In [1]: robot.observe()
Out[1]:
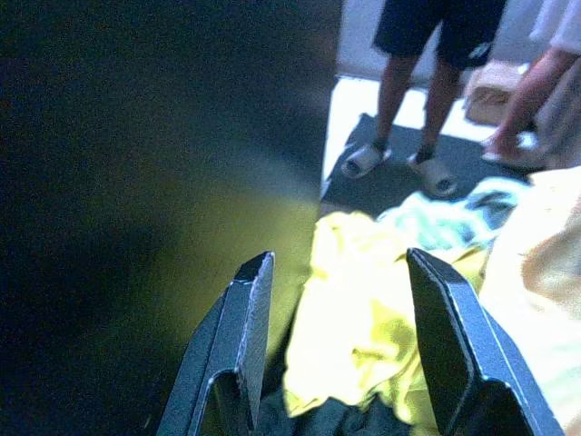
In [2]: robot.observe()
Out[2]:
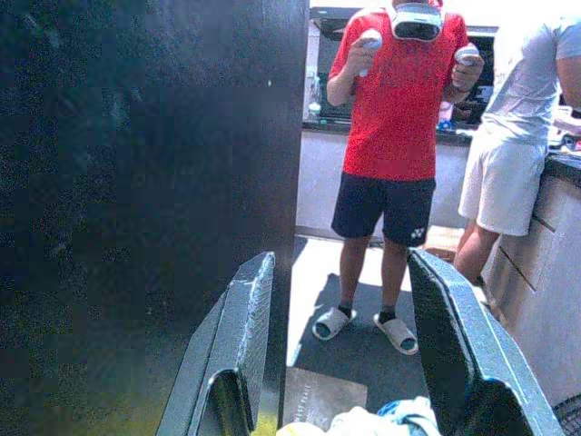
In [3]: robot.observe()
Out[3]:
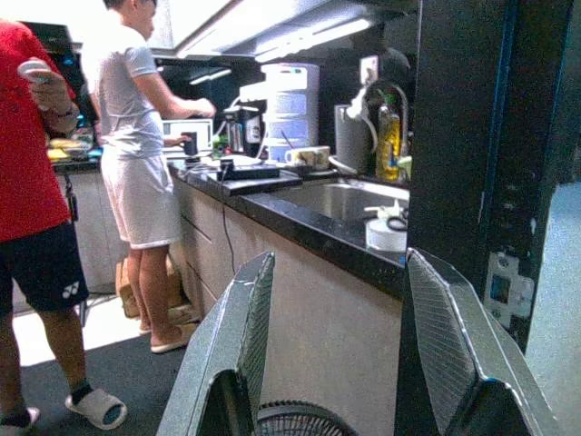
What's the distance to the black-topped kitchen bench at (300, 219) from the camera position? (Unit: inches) 27 inches
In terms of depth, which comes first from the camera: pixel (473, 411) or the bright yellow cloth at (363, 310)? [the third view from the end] pixel (473, 411)
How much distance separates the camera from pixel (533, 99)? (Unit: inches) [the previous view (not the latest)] 47 inches
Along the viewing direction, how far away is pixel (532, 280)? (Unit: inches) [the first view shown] 11 inches
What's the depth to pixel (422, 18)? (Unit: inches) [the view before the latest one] 40 inches
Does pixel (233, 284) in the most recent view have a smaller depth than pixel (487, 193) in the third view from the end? yes
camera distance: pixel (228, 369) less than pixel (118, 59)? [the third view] yes
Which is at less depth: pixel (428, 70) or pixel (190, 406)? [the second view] pixel (190, 406)
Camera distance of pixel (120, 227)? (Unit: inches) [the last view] 55 inches
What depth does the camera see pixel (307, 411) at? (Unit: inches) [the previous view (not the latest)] 43 inches
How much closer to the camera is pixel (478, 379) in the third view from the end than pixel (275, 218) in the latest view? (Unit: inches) 27 inches
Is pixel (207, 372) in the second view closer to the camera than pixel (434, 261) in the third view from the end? yes
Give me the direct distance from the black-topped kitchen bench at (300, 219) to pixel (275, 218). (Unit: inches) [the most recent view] 3 inches
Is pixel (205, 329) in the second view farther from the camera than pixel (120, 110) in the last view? no
